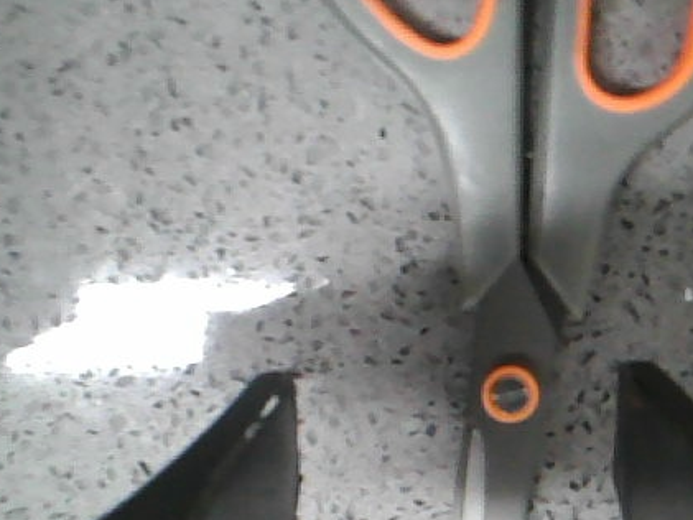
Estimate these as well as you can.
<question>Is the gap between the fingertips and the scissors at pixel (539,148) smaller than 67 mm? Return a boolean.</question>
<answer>True</answer>
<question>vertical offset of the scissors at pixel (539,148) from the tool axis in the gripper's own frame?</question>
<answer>Up: 30 mm</answer>
